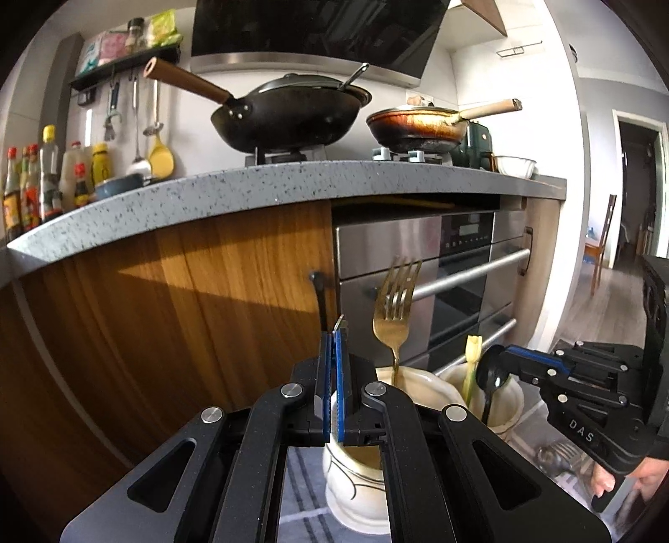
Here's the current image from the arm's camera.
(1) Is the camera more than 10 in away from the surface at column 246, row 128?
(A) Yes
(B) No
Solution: A
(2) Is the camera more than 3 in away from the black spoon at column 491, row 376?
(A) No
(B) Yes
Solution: B
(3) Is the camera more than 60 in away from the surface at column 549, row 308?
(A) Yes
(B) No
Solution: B
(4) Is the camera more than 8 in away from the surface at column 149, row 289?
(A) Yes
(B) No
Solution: A
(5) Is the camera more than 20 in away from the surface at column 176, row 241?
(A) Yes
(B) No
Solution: B
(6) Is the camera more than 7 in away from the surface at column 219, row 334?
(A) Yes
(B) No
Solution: A
